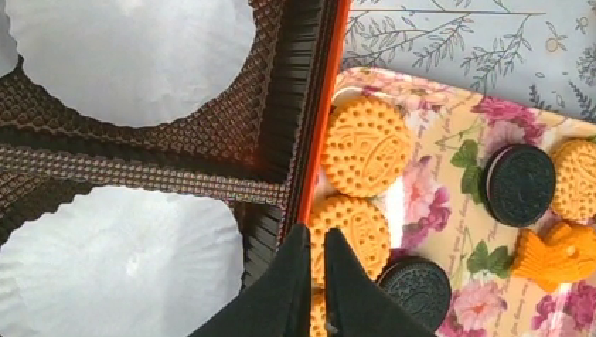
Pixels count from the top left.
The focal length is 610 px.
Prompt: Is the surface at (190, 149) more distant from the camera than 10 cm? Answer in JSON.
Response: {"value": true}

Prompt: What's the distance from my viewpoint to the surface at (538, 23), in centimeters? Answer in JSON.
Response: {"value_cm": 33.7}

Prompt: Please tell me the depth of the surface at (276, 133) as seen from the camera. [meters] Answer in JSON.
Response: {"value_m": 0.259}

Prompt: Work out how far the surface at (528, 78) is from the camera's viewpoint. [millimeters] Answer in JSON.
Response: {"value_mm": 340}

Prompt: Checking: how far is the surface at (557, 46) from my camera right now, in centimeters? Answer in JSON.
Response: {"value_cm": 34.5}

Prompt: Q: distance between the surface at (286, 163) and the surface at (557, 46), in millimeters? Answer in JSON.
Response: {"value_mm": 196}

